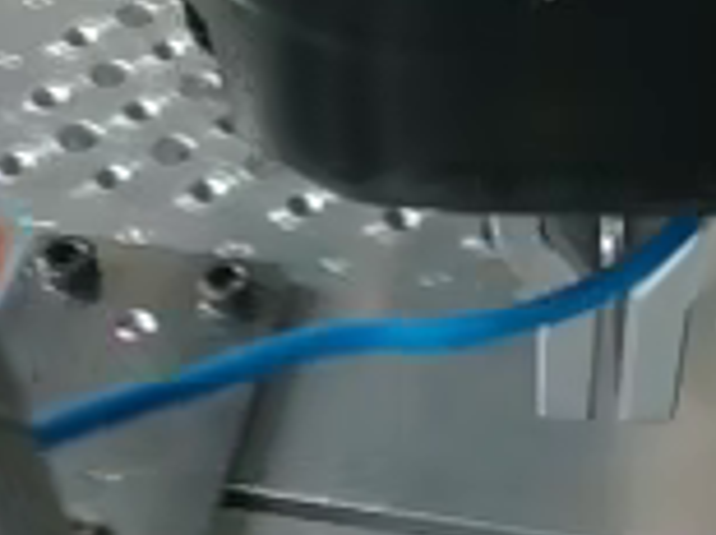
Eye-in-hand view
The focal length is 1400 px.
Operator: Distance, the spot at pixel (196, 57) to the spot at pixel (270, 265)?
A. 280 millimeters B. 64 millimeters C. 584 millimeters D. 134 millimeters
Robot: B. 64 millimeters
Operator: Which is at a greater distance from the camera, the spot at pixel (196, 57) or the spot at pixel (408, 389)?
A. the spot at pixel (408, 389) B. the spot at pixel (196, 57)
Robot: B. the spot at pixel (196, 57)
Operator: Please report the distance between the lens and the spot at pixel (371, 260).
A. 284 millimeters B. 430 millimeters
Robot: A. 284 millimeters
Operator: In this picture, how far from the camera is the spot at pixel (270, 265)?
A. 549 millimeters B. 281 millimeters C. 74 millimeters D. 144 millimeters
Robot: B. 281 millimeters
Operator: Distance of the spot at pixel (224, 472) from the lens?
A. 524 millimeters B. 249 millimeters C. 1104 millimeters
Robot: B. 249 millimeters
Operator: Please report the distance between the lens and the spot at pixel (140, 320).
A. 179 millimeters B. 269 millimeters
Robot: B. 269 millimeters
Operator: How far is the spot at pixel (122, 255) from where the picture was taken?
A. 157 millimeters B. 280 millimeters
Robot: B. 280 millimeters
